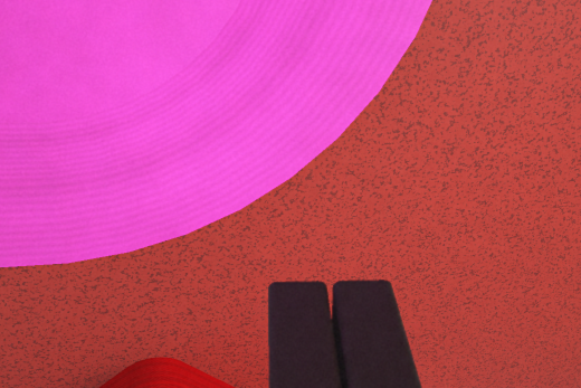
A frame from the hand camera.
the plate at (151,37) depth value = 0.19 meters
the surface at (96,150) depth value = 0.20 meters
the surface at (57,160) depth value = 0.20 meters
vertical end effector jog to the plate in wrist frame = up: 0.03 meters
